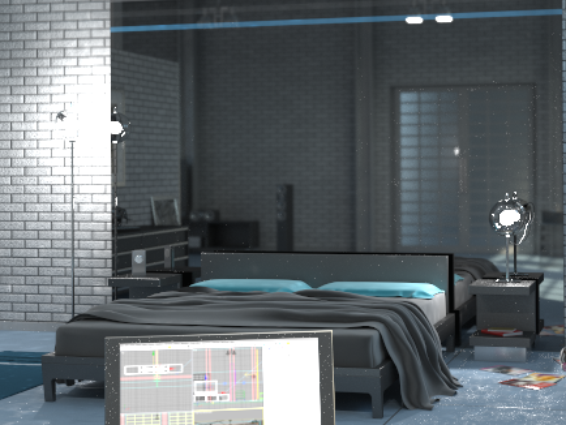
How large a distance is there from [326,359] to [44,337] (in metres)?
7.31

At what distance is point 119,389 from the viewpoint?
193 cm

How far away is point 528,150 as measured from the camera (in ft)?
26.0

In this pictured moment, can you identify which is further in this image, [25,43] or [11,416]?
[25,43]

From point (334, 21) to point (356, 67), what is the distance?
373mm

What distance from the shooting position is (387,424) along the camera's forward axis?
19.0 feet

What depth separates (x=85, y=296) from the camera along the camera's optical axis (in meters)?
9.18

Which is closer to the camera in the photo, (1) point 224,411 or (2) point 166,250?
(1) point 224,411

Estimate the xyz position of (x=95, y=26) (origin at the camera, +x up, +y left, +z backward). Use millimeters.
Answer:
(1452, 1457, -9067)

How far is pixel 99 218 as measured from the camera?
359 inches

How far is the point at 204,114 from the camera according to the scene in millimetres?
8652

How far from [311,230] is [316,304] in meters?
1.80

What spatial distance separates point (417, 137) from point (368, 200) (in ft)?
1.89

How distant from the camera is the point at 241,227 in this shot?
8596mm

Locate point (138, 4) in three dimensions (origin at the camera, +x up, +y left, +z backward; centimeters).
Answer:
(158, 109, -878)

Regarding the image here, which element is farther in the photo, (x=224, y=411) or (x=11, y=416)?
(x=11, y=416)

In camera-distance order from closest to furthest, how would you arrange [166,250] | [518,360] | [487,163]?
[518,360] → [487,163] → [166,250]

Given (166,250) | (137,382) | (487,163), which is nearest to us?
(137,382)

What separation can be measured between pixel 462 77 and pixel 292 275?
186cm

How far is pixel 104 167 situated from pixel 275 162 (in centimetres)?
146

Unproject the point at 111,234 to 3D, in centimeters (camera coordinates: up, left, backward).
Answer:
(-16, 130, -893)

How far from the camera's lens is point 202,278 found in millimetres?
8553

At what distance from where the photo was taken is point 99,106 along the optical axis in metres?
9.08
